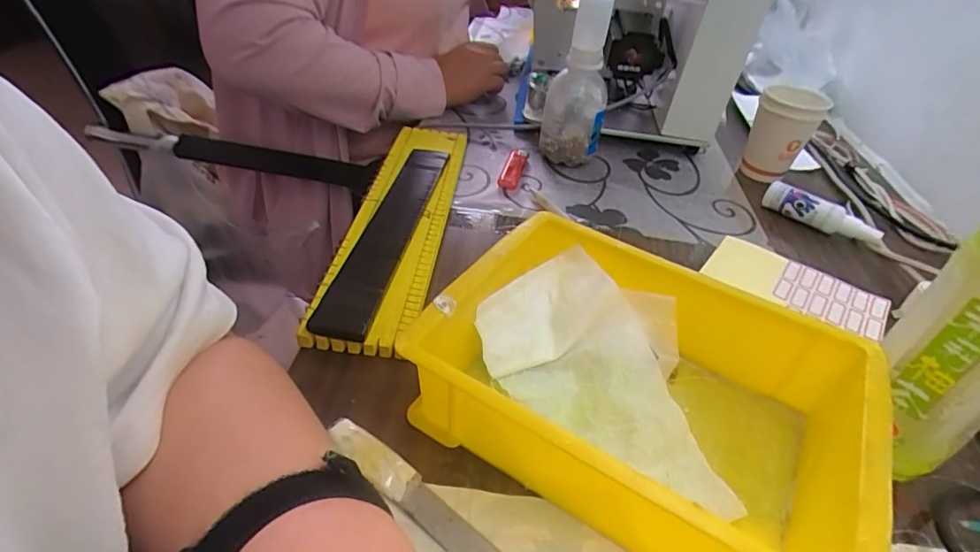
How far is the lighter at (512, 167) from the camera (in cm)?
58.7
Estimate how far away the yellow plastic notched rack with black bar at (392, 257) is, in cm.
48.7
